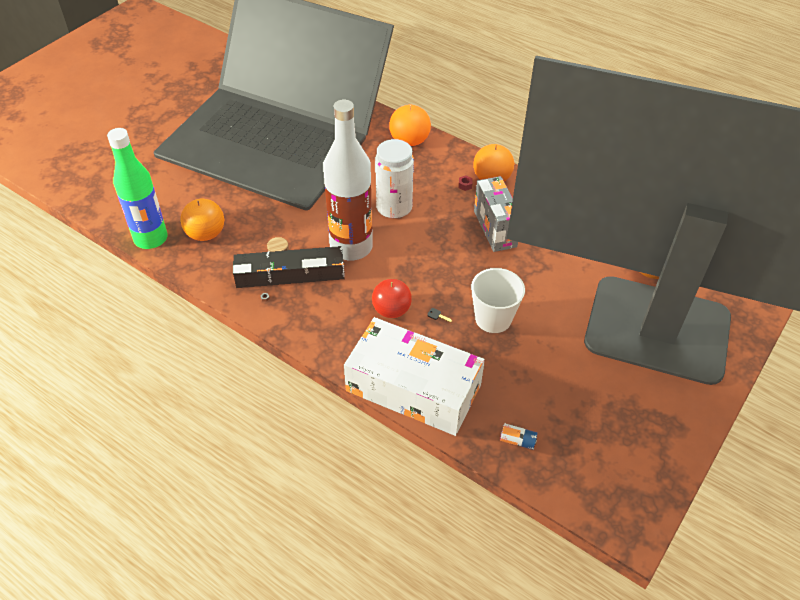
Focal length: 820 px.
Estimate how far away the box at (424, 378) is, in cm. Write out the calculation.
Physical size ~ 18.9 cm
Endpoints: (354, 350), (473, 398)
Size in the image = sqrt((473 - 354)**2 + (398 - 350)**2) = 128 px
Depth = focal length * physical size / size in the image = 820 * 18.9 / 128 = 121.1 cm
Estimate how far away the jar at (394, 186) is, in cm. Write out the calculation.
Physical size ~ 14.2 cm
Endpoints: (394, 139), (394, 217)
Size in the image = 217 - 139 = 78 px
Depth = focal length * physical size / size in the image = 820 * 14.2 / 78 = 149.3 cm
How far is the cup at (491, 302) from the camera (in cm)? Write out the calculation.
Physical size ~ 10.2 cm
Endpoints: (480, 327), (506, 270)
Size in the image = sqrt((506 - 480)**2 + (327 - 270)**2) = 63 px
Depth = focal length * physical size / size in the image = 820 * 10.2 / 63 = 132.8 cm
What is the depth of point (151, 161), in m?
1.60
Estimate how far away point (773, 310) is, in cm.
136.9
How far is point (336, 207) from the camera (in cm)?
134.3
